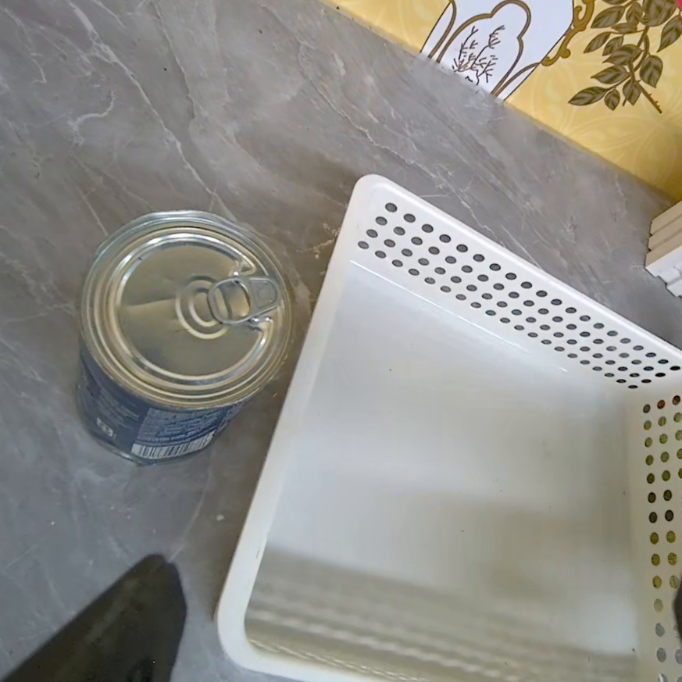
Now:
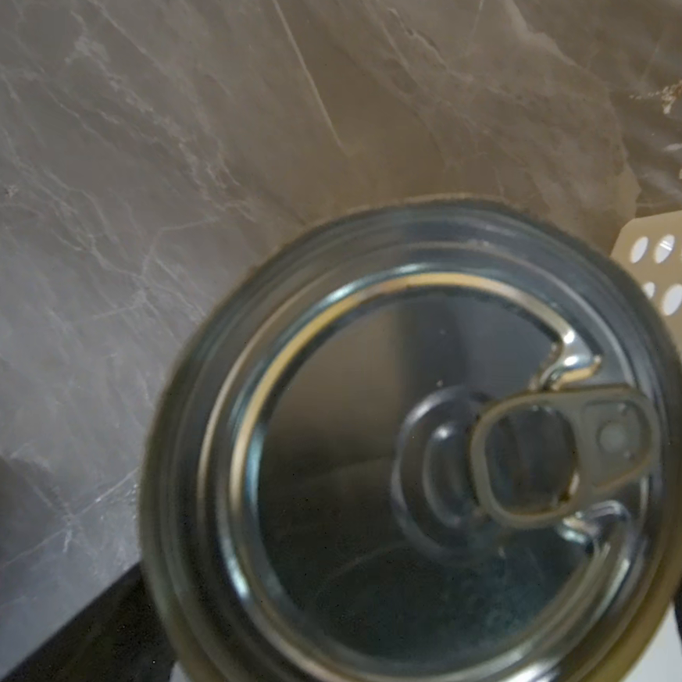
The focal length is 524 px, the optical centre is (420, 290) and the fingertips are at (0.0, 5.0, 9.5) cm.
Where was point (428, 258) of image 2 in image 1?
[185, 230]
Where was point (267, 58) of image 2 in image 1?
[84, 231]
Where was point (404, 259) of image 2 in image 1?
[176, 231]
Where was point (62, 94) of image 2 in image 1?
out of view
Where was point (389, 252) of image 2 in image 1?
[170, 228]
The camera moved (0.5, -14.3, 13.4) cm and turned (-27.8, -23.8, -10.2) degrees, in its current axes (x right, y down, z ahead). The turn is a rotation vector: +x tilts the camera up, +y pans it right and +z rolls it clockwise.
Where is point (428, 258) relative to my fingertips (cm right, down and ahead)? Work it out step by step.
Same point in image 1: (185, 230)
Lens distortion: small
With the camera's turn undone = (185, 230) rotated by (27.8, 23.8, 10.2) degrees = (438, -77)
Parallax in y = -77 - 258 = -335 px
Pixels from centre = -77 - 290 = -367 px
Depth = (focal length * move down - pixels from centre * move ahead) / parallax = (524 * (-14.3) - (-367) * 13.4) / (-335) = (-7493.2 - (-4917.8)) / (-335) = -2575.4 / (-335) = 7.7 cm
Right of the camera = (x - centre x) * depth / focal length = (428 - 420) * 7.7 / 524 = 0.1 cm
Down from the camera = (y - centre y) * depth / focal length = (258 - 290) * 7.7 / 524 = -0.5 cm
Offset = (right, down, depth) - fingertips = (0.1, -0.5, 7.7) - (0.0, 5.0, 9.5) = (0.1, -5.5, -1.8) cm
Would the fingertips close on that exact spot? no
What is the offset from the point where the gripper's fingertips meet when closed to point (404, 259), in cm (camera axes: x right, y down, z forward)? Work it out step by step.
Same point in image 1: (176, 231)
Lens distortion: small
With the camera's turn undone = (176, 231) rotated by (27.8, 23.8, 10.2) degrees = (429, -76)
Parallax in y = -76 - 259 = -335 px
Pixels from centre = -76 - 290 = -366 px
Depth = (focal length * move down - pixels from centre * move ahead) / parallax = (524 * (-14.3) - (-366) * 13.4) / (-335) = (-7493.2 - (-4904.4)) / (-335) = -2588.8 / (-335) = 7.7 cm
Right of the camera = (x - centre x) * depth / focal length = (404 - 420) * 7.7 / 524 = -0.2 cm
Down from the camera = (y - centre y) * depth / focal length = (259 - 290) * 7.7 / 524 = -0.5 cm
Offset = (right, down, depth) - fingertips = (-0.2, -0.5, 7.7) - (0.0, 5.0, 9.5) = (-0.2, -5.5, -1.8) cm
Would the fingertips close on that exact spot? no
